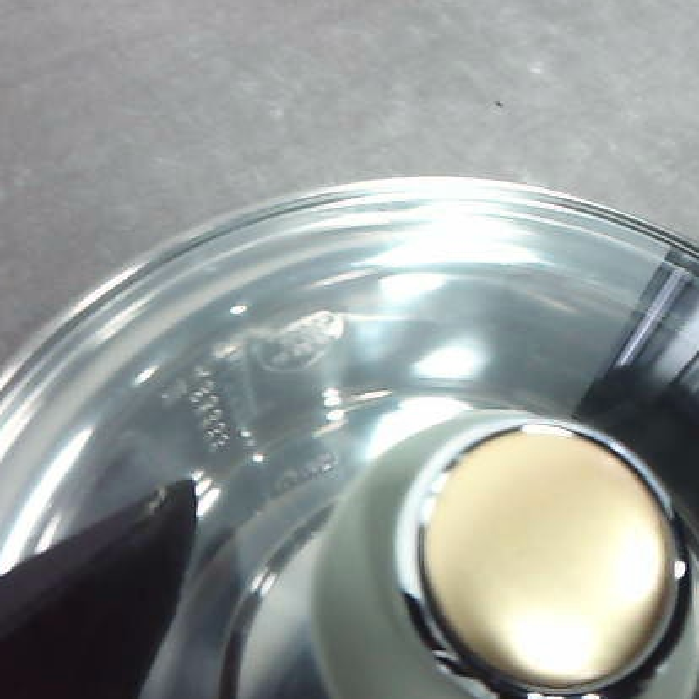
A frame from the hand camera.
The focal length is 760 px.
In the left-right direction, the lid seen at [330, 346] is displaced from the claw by 4 cm to the left.
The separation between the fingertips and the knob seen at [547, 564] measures 2 cm.
